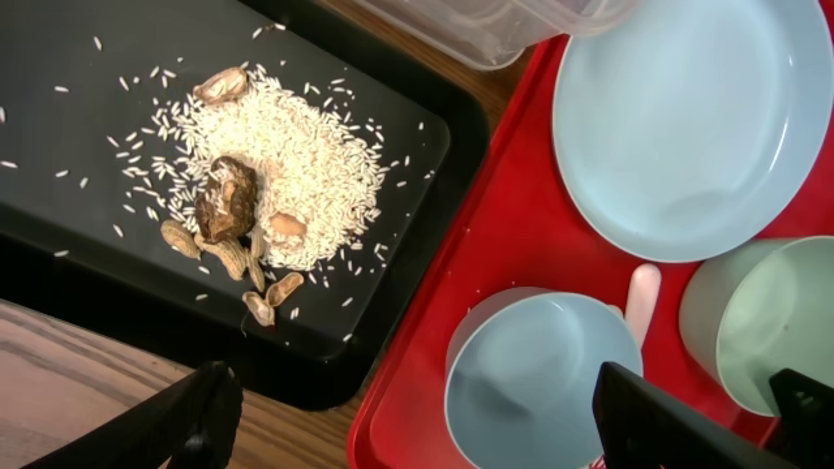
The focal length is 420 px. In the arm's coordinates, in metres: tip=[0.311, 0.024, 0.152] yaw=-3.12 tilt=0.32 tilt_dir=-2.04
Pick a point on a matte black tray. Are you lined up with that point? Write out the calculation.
Matte black tray: at (78, 196)
Where the gripper would land: (374, 246)
Gap right in the image ~ -0.156 m
Gap up in the image ~ 0.031 m
Image right, in the arm's axes = (cos(yaw), sin(yaw)) = (cos(-3.12), sin(-3.12)) = (-1.000, -0.022)
Image up, in the arm's axes = (-sin(yaw), cos(yaw)) = (0.022, -1.000)
Move = gap right * image right + gap up * image up = -0.156 * (-1.000, -0.022) + 0.031 * (0.022, -1.000) = (0.157, -0.028) m
New position = tip + move = (0.311, 0.024) + (0.157, -0.028) = (0.468, -0.004) m
Distance to move = sqrt(0.157**2 + (-0.028)**2) = 0.159 m
Lined up (within 0.02 m)? 0.159 >= 0.02, so no
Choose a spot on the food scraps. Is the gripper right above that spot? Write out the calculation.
Food scraps: at (261, 183)
Where the gripper would land: (374, 246)
Gap right in the image ~ -0.060 m
Gap up in the image ~ 0.038 m
Image right, in the arm's axes = (cos(yaw), sin(yaw)) = (cos(-3.12), sin(-3.12)) = (-1.000, -0.022)
Image up, in the arm's axes = (-sin(yaw), cos(yaw)) = (0.022, -1.000)
Move = gap right * image right + gap up * image up = -0.060 * (-1.000, -0.022) + 0.038 * (0.022, -1.000) = (0.061, -0.037) m
New position = tip + move = (0.311, 0.024) + (0.061, -0.037) = (0.372, -0.013) m
Distance to move = sqrt(0.061**2 + (-0.037)**2) = 0.071 m
Lined up (within 0.02 m)? 0.071 >= 0.02, so no
